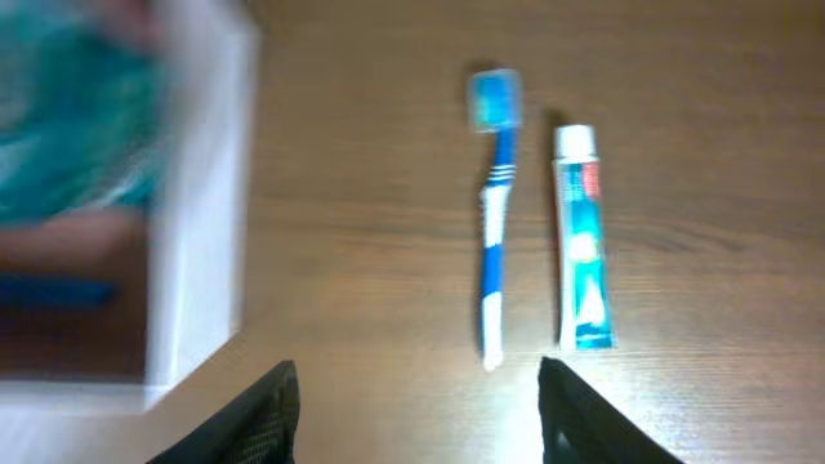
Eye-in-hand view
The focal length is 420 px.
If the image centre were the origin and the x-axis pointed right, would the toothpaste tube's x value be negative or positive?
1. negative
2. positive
2.
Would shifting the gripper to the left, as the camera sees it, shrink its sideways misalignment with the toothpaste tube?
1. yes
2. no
2.
